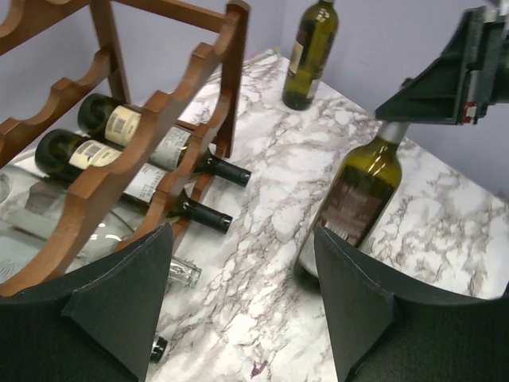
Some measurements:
Would an arrow drawn from the gripper pointing toward the green wine bottle at pixel (105,118) aim to the right or left?
left
If the column index for the green bottle labelled Primitivo at pixel (367,182) were accidentally copied from the green wine bottle at pixel (105,118), would it be too small or too large, with columns numbered left to right?
too small
